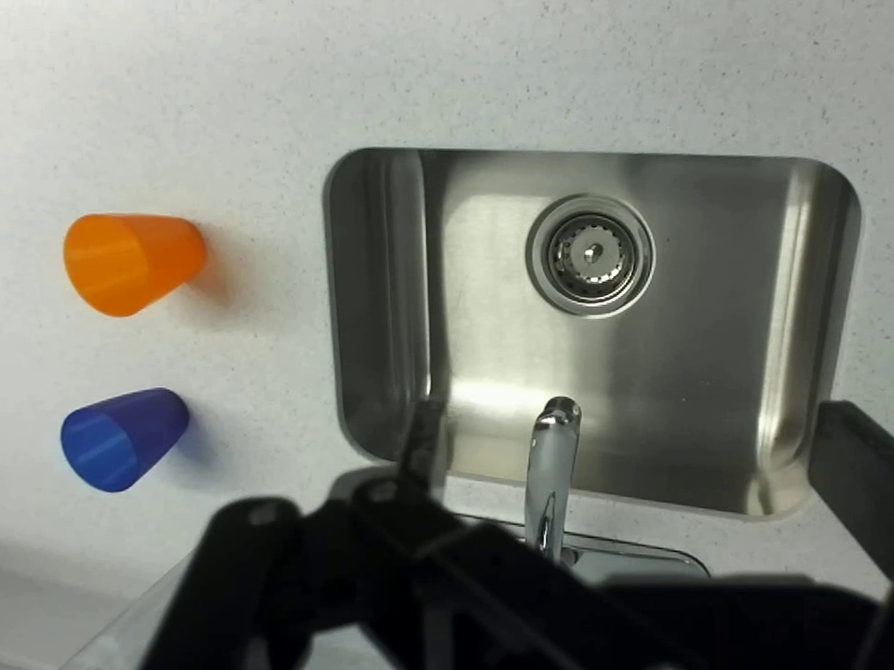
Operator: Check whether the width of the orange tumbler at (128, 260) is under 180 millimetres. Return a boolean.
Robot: True
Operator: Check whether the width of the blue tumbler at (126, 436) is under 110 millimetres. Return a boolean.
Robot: True
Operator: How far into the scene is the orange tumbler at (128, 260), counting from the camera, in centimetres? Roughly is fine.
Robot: 50 centimetres.
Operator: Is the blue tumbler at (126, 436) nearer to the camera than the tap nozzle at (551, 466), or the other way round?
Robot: The tap nozzle.
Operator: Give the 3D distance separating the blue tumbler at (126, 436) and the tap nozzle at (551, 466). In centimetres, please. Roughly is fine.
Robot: 37 centimetres.
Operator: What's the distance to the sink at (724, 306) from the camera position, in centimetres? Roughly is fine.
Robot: 62 centimetres.
